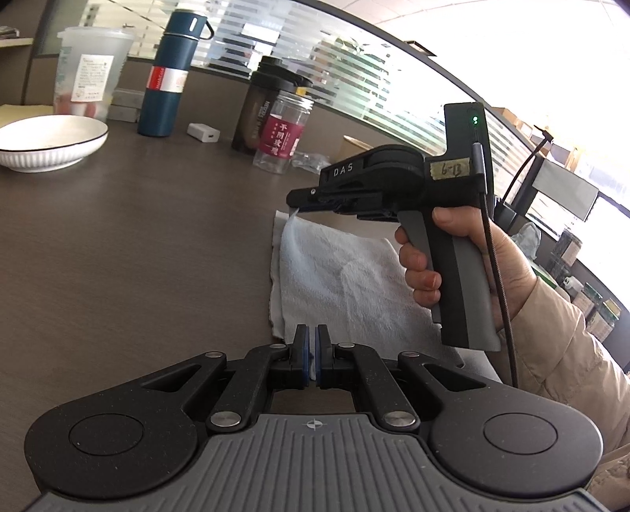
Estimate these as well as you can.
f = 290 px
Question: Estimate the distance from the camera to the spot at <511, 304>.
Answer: 19.5 cm.

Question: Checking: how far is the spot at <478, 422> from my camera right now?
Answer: 5.4 cm.

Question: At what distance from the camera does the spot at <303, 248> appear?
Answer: 29.1 cm.

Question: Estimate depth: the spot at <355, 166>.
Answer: 21.2 cm.

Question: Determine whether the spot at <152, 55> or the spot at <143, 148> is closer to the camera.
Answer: The spot at <143, 148>.

